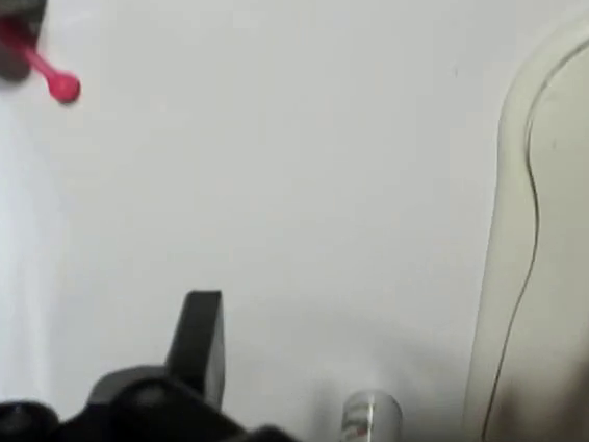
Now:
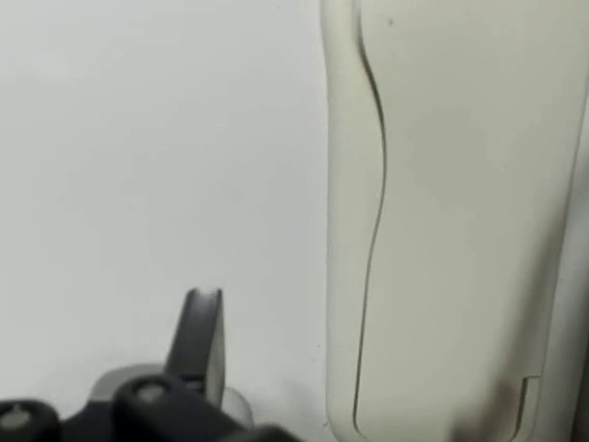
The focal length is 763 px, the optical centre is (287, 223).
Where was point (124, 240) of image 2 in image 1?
[326, 278]
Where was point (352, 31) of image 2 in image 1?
[522, 147]
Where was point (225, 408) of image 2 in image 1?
[387, 412]
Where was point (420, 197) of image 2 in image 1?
[565, 275]
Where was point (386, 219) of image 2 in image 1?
[534, 289]
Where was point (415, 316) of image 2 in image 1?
[549, 365]
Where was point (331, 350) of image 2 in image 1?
[476, 381]
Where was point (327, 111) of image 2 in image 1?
[496, 200]
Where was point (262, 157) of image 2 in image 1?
[440, 230]
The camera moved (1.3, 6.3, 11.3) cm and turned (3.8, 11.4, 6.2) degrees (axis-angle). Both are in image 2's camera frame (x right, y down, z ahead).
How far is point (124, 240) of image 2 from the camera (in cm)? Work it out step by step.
Match in image 1: (326, 278)
Lens distortion: small
Without the rotation = (326, 278) rotated by (-3.8, -11.4, -6.2) degrees = (182, 334)
Shift in y = 334 - 240 = 94 px
Pixels from centre = 334 - 223 = 111 px
Depth = (focal length * move down - pixels from centre * move ahead) / shift = (763 * 6.3 - 111 * 11.3) / 94 = (4806.9 - 1254.3) / 94 = 3552.6 / 94 = 37.8 cm
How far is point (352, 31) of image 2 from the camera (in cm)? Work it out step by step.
Match in image 1: (522, 147)
Lens distortion: small
Without the rotation = (522, 147) rotated by (-3.8, -11.4, -6.2) degrees = (357, 184)
Shift in y = 184 - 31 = 153 px
Pixels from centre = 184 - 223 = -39 px
Depth = (focal length * move down - pixels from centre * move ahead) / shift = (763 * 6.3 - (-39) * 11.3) / 153 = (4806.9 - (-440.7)) / 153 = 5247.6 / 153 = 34.3 cm
